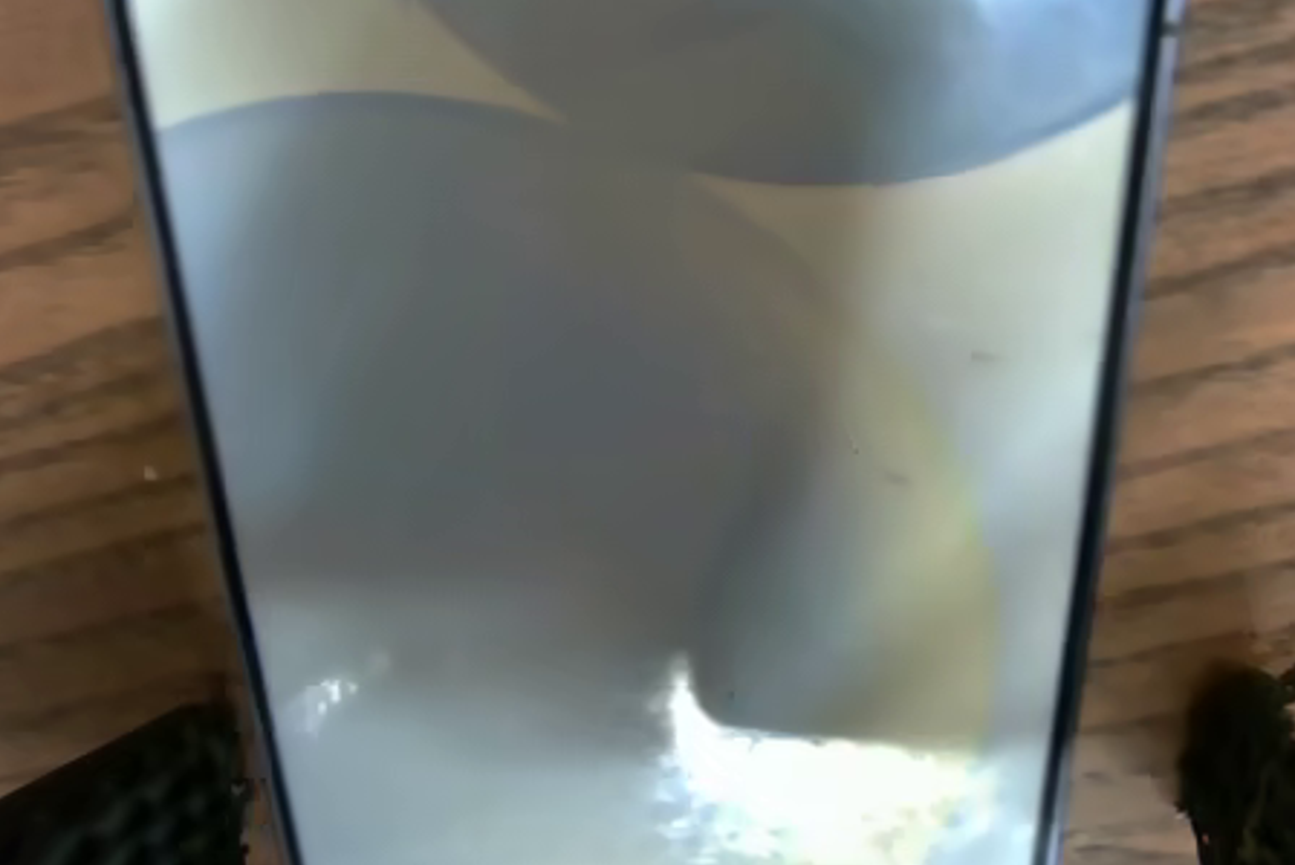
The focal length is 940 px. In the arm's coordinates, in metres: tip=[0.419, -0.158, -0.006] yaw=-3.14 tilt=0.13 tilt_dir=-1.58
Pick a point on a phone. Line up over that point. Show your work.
Phone: at (718, 825)
Where the gripper would land: (681, 753)
Offset right in the image ≈ 0.003 m
Offset up in the image ≈ -0.003 m
Image right, in the arm's axes = (cos(yaw), sin(yaw)) = (cos(-3.14), sin(-3.14)) = (-1.000, -0.002)
Image up, in the arm's axes = (-sin(yaw), cos(yaw)) = (0.002, -1.000)
Move = offset right × image right + offset up × image up = 0.003 × (-1.000, -0.002) + (-0.003) × (0.002, -1.000) = (-0.003, 0.003) m
Target = tip + move = (0.419, -0.158) + (-0.003, 0.003) = (0.416, -0.155) m
Length of the move = √((-0.003)² + 0.003²) = 0.004 m
Lined up before the move (within 0.02 m)? 0.004 < 0.02, so yes
